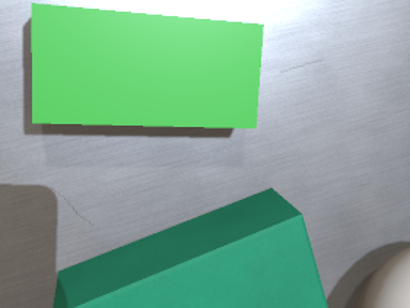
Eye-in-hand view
1. Looking at this photo, what's the depth of the block at (x=190, y=289), in millimeters? Leave out the unit.
154
2. Looking at this photo, what's the depth of point (x=303, y=85), in millimeters? Leave out the unit.
180
3. Looking at this photo, what's the depth of point (x=89, y=177), in millimeters? Leave out the unit.
173
4. Looking at this photo, what's the depth of point (x=386, y=216), in millimeters? Leave out the unit.
200
